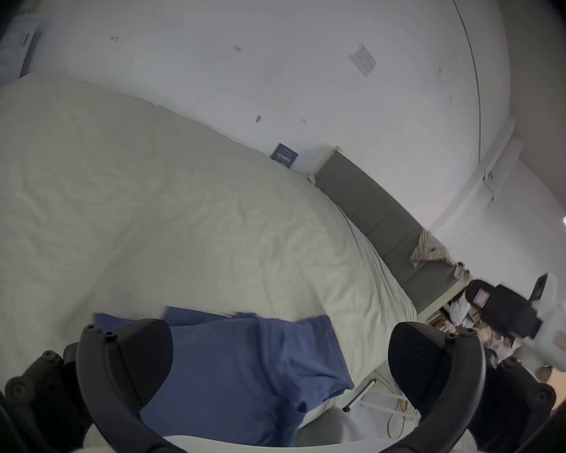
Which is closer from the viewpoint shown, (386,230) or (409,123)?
(386,230)

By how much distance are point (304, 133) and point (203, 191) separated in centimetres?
101.5

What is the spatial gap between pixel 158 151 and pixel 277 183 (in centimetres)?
52.5

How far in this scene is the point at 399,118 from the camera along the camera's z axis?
1.389 metres

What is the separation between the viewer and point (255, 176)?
75.9 centimetres

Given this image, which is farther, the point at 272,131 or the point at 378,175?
the point at 378,175

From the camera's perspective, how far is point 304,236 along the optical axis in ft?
2.079

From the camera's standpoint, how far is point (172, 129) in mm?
612

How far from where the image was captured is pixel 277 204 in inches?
27.10

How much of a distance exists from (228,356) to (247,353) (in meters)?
0.029

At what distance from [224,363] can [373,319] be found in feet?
1.588

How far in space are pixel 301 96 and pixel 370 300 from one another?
116.6cm

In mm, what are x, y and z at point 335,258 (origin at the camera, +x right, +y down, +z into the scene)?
(184, 110, 658)

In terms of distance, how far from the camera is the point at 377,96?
1183 mm

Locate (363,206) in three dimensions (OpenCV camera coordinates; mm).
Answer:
(458, -115, 1053)

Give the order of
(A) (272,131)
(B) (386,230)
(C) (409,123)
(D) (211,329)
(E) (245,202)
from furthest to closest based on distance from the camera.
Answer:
(C) (409,123)
(A) (272,131)
(B) (386,230)
(E) (245,202)
(D) (211,329)

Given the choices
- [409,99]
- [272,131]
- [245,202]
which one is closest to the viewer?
[245,202]

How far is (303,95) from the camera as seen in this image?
3.407ft

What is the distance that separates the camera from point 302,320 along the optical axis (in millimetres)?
361

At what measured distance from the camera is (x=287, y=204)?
0.746 metres

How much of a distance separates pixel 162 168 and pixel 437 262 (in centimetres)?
105.5

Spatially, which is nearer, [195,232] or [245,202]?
[195,232]

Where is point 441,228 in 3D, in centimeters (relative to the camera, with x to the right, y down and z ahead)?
(320.1, 4.1, 309.6)
